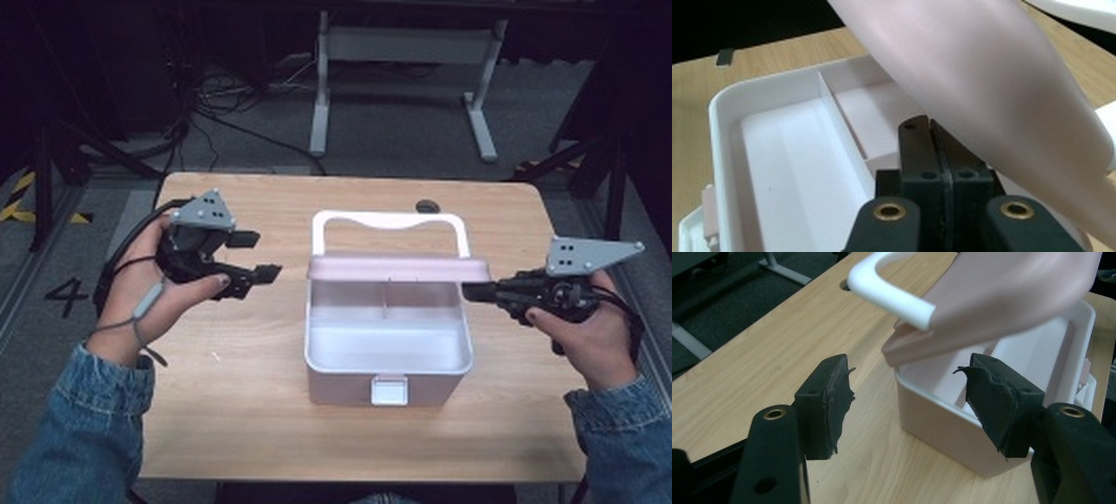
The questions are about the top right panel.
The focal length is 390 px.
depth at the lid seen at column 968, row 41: 0.073 m
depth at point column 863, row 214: 0.070 m
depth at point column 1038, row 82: 0.075 m
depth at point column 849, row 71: 0.303 m
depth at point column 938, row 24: 0.074 m
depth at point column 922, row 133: 0.103 m
